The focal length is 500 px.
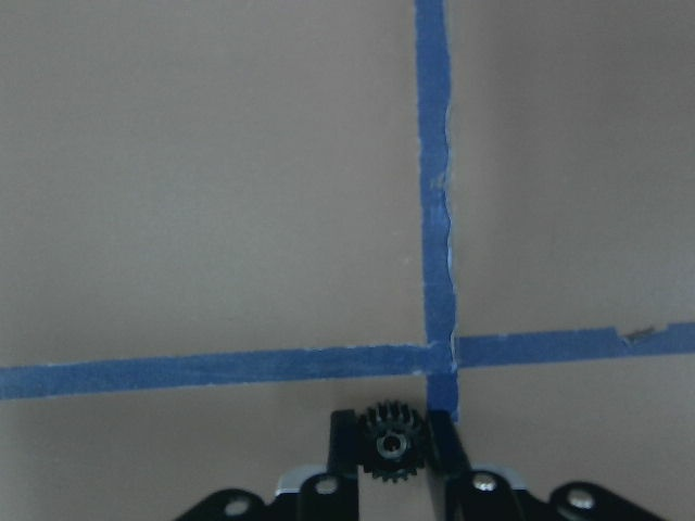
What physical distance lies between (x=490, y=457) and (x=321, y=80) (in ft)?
0.417

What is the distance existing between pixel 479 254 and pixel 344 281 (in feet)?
0.136

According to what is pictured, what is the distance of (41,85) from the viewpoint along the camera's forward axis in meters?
0.143

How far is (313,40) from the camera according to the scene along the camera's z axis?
0.470 ft

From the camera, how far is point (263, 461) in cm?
15.8

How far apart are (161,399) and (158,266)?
41 millimetres

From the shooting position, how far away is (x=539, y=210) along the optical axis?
0.496 ft

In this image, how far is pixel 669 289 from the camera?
15.5 centimetres

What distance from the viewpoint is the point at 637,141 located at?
0.150 metres

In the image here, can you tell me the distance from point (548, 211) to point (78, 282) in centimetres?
14.2

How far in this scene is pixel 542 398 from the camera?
0.520ft

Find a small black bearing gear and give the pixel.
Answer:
(388, 442)

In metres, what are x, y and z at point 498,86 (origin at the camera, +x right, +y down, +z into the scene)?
(0.043, -0.051, 0.146)

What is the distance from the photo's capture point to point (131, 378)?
154mm

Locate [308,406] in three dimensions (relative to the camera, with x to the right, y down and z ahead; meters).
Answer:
(-0.013, 0.045, 0.156)
